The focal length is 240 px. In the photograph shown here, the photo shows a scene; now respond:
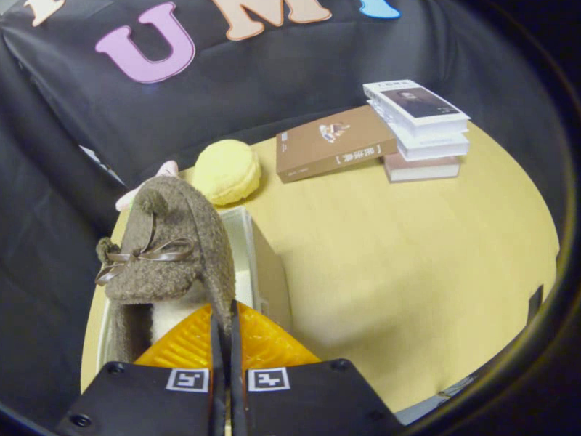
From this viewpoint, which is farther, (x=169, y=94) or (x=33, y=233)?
(x=169, y=94)

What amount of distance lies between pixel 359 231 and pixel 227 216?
0.798ft

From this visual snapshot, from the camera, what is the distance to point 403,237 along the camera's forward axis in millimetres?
383

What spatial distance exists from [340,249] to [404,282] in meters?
0.130

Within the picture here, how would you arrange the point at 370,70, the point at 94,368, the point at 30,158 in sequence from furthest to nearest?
the point at 370,70 → the point at 30,158 → the point at 94,368

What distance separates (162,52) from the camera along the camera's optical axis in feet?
1.570

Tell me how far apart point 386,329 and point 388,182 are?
0.310 m

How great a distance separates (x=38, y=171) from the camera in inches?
15.90

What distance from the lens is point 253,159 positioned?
483mm

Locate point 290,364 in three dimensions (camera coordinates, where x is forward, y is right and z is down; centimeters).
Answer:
(8.2, 0.5, 6.9)

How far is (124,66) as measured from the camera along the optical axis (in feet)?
1.541

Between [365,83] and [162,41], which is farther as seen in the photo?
[365,83]

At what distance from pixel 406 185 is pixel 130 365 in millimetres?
499

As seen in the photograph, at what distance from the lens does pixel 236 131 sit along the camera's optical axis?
0.764 m

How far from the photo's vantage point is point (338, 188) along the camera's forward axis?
475mm

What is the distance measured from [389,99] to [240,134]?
1.707 ft

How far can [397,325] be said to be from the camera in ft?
0.996

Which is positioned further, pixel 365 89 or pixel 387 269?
pixel 365 89

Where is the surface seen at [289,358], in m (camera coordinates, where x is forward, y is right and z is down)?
(0.086, 0.004, 0.069)

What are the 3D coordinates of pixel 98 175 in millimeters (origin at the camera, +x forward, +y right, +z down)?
(673, -713, -189)

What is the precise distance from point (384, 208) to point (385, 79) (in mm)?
580

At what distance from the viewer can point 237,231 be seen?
0.283 metres

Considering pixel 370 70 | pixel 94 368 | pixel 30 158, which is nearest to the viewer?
pixel 94 368
